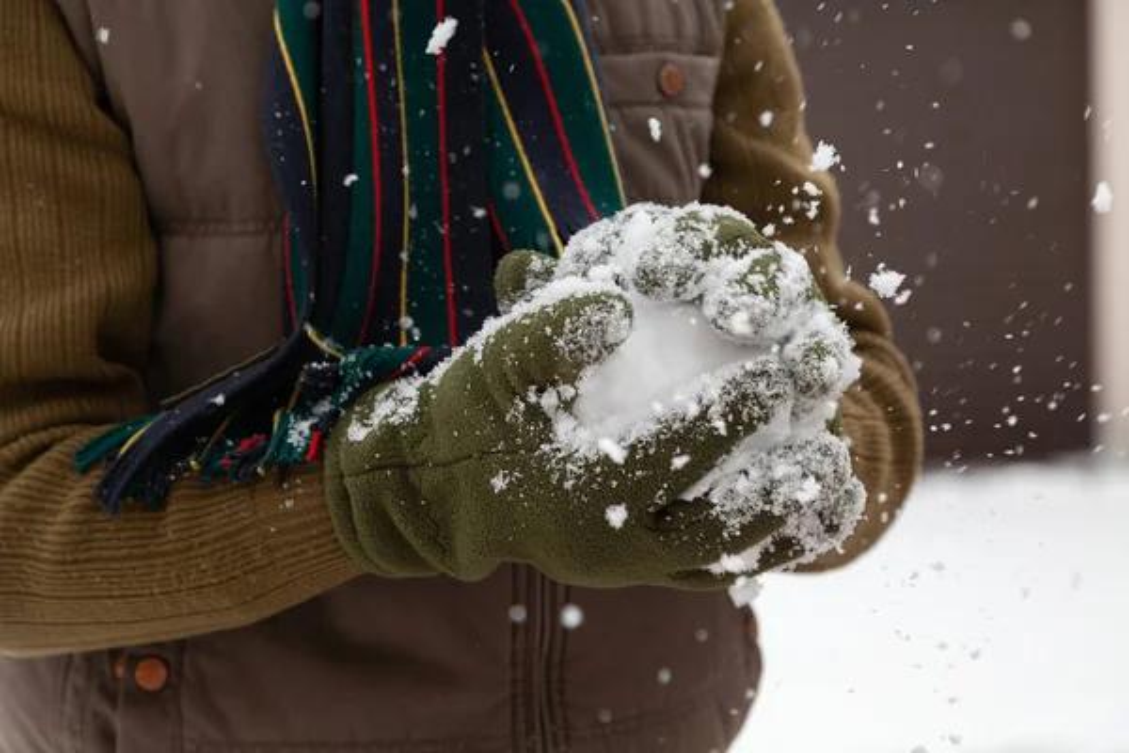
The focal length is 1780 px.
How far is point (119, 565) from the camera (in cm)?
80.5
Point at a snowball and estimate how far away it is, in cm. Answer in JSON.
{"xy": [653, 368], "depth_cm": 73.0}
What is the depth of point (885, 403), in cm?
100.7
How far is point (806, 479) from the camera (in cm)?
73.4
